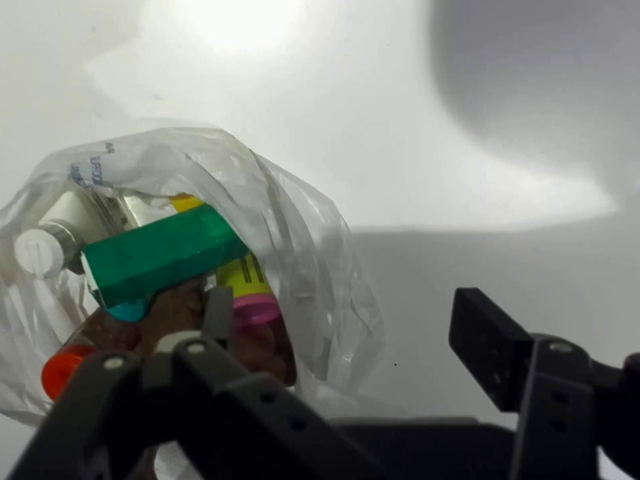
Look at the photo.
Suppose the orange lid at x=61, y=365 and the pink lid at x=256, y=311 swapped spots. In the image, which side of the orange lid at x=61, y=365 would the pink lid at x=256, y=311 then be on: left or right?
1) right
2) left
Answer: 2
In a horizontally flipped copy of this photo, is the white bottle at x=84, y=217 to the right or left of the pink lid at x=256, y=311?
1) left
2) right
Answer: 2
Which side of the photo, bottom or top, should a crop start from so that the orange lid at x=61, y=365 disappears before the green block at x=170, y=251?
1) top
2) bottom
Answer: 2
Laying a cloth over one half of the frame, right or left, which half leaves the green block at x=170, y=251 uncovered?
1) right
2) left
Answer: 1
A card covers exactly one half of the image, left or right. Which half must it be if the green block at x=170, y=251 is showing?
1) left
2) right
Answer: 2
